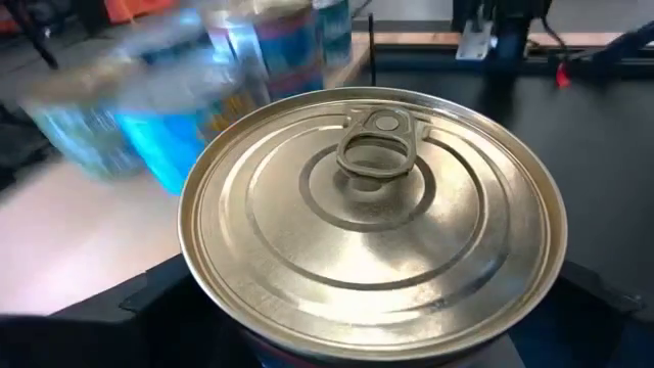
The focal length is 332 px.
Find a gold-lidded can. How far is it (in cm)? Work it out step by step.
Position in the image: (373, 206)
Endpoints: (178, 225), (566, 225)
Apparent size = 566 - 178 = 388 px
Actual size ≈ 8.8 cm
Depth = focal length * actual size / apparent size = 332 * 8.8 / 388 = 7.5 cm
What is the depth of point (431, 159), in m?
0.088
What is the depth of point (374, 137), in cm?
8.8
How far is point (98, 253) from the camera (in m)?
0.194
